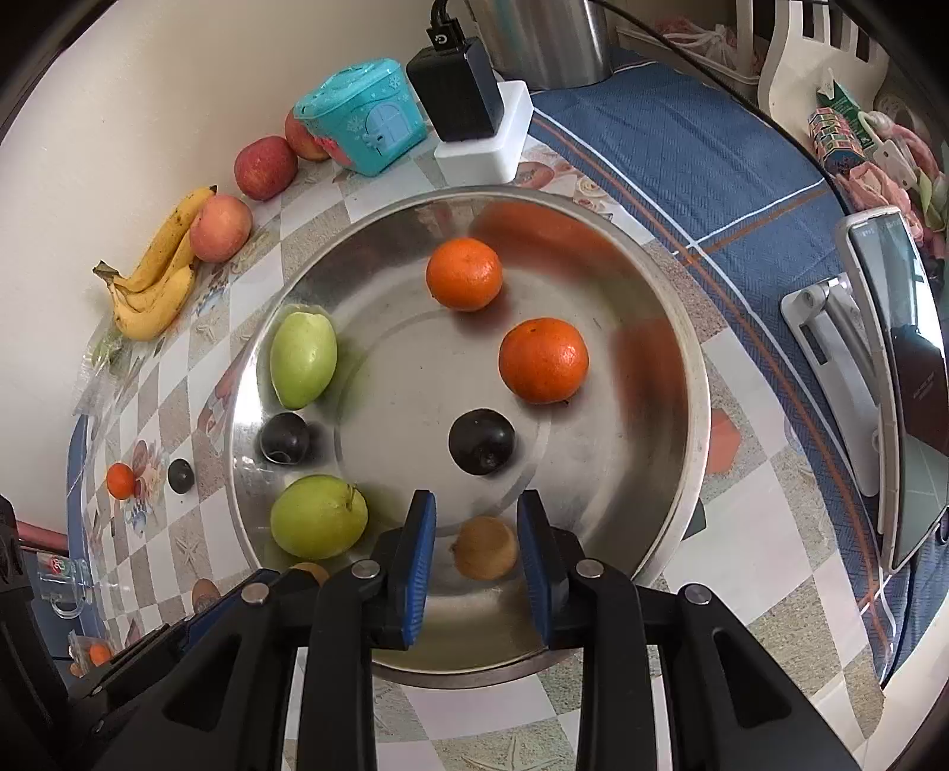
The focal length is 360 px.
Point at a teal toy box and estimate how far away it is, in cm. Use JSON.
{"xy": [363, 116], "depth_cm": 19.3}
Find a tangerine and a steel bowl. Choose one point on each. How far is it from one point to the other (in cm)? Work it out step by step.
Tangerine: at (541, 360), depth ≈ 13.0 cm
Steel bowl: at (614, 461), depth ≈ 13.8 cm
Offset in the image plane ≈ 5.1 cm
Depth offset = 13.8 − 13.0 = 0.8 cm
Distance = √(offset in the image plane² + depth offset²) = √(5.1² + 0.8²) = 5.2 cm
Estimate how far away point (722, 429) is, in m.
0.128
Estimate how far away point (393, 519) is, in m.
0.162
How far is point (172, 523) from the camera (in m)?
0.218
